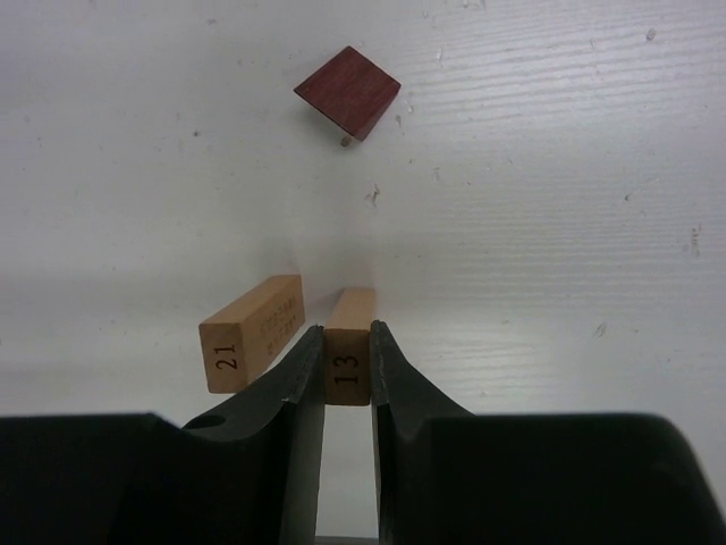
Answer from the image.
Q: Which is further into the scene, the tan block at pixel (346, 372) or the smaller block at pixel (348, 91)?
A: the smaller block
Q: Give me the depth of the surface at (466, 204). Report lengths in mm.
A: about 198 millimeters
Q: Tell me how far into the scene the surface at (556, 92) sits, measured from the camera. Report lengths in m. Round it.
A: about 0.18 meters
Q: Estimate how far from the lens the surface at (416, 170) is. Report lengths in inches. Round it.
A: about 8 inches
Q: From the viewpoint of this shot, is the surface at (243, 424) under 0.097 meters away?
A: yes
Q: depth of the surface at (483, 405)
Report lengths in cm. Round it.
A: about 22 centimeters
